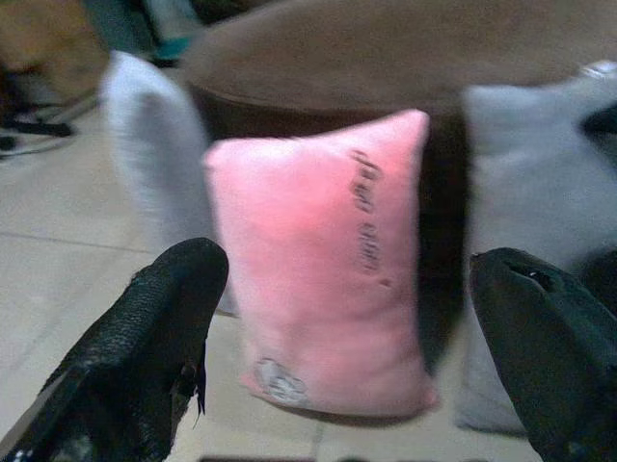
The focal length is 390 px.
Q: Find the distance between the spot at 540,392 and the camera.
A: 7.4 cm
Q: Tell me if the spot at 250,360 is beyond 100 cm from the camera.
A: no
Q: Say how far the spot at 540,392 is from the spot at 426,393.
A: 50.8 cm
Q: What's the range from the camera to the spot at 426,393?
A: 53.3 cm
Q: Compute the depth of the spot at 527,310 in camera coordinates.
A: 7.7 cm
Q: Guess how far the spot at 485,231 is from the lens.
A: 41.9 cm
